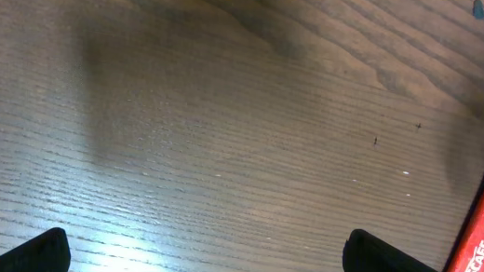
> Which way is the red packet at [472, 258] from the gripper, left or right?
right
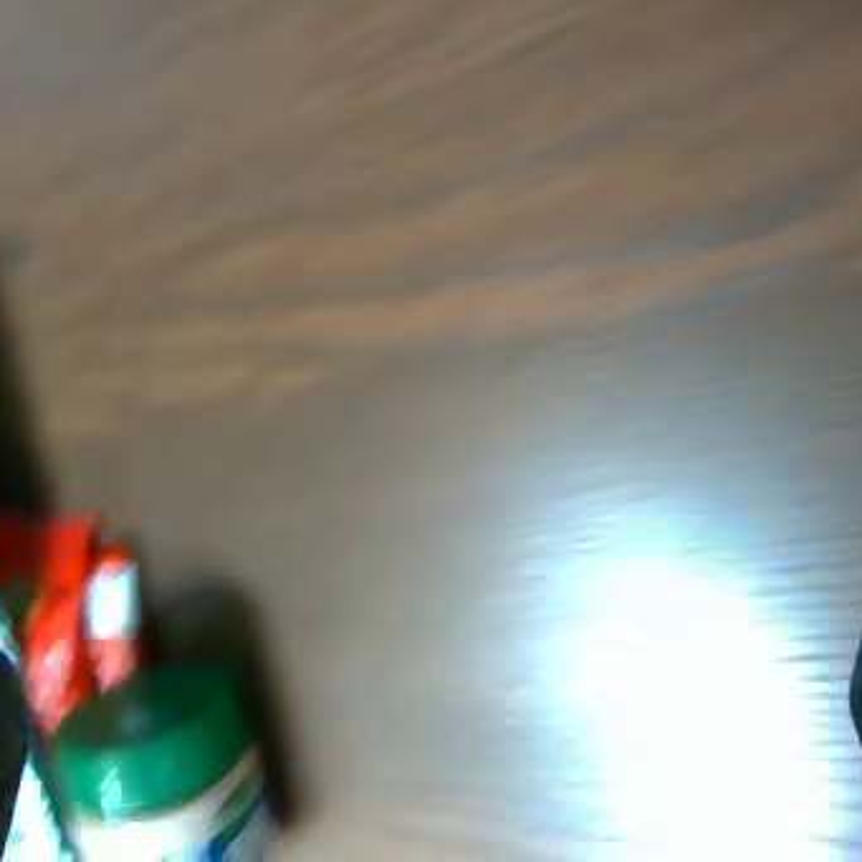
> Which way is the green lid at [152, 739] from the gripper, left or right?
left
